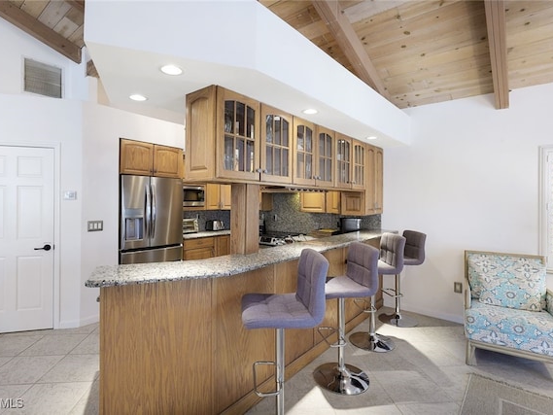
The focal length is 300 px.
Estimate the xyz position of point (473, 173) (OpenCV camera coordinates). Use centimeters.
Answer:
(237, -41, 372)

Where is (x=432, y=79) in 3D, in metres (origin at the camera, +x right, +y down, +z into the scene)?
(1.80, -1.49, 3.56)

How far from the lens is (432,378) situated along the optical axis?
2.55 meters

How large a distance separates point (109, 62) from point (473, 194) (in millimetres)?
3955

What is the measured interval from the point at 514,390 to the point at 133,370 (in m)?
2.80

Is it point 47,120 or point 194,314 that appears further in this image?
point 47,120

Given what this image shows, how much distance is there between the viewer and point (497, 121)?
3582 millimetres

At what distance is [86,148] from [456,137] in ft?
14.6

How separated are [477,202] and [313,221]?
2257 mm

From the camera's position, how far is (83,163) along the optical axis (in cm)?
338

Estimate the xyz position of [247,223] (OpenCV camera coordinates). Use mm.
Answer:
(-243, 128, 2464)

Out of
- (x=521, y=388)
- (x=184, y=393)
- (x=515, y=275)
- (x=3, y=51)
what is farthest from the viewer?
(x=3, y=51)

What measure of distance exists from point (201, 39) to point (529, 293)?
11.8ft

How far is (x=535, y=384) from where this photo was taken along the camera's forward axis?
2504 mm

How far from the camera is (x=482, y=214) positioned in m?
3.67

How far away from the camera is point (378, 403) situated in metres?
2.21

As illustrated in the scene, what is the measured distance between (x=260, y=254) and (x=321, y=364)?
1181mm

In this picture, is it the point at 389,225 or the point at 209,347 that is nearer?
the point at 209,347

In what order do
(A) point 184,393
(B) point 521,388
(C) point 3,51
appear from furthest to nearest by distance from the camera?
(C) point 3,51 > (B) point 521,388 > (A) point 184,393

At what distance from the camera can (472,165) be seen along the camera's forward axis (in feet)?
12.2

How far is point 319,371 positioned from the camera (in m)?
2.58

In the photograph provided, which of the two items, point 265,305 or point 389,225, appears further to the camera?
point 389,225

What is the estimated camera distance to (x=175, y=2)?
5.27 ft
